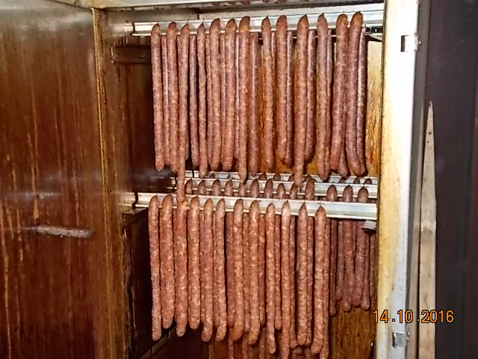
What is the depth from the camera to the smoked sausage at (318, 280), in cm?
153.1
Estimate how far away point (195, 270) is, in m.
1.630
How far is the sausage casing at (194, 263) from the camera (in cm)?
164.6
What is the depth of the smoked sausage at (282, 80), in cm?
148.6
